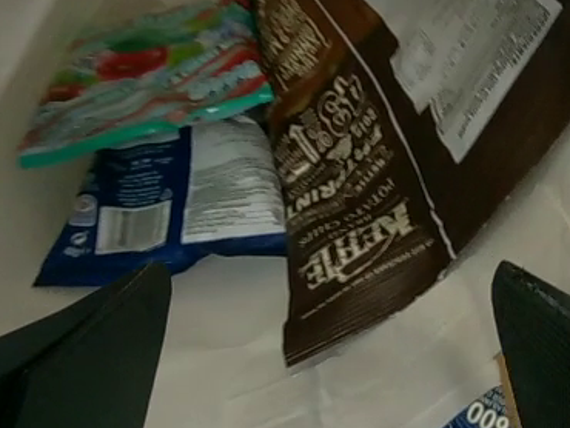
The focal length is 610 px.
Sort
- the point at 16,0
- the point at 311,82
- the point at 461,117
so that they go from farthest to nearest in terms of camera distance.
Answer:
the point at 311,82, the point at 461,117, the point at 16,0

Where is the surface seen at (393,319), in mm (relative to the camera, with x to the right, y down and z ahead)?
(41, 40, 229)

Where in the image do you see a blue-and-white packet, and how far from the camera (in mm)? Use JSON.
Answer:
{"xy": [173, 199], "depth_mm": 367}

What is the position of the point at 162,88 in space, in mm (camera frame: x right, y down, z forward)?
(-71, -73, 357)

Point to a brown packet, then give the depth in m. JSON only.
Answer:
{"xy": [429, 108], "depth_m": 0.245}

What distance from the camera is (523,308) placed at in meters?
0.124

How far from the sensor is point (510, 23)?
20.6 cm

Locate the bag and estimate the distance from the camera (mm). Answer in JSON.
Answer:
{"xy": [335, 399], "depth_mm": 232}

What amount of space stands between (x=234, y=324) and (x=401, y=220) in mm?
108

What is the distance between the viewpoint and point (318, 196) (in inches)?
12.05

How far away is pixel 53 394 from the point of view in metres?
0.093

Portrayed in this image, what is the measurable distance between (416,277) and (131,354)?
0.127m

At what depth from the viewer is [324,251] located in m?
0.268

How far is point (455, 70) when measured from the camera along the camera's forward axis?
233 millimetres

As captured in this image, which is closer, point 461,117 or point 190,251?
point 461,117

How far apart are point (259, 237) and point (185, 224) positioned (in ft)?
0.163

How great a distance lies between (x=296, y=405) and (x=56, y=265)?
17.9 cm

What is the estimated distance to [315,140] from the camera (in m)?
0.326

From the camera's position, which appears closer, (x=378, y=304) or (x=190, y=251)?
(x=378, y=304)

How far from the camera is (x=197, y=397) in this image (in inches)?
11.12

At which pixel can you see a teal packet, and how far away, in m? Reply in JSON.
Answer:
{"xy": [142, 77], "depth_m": 0.361}
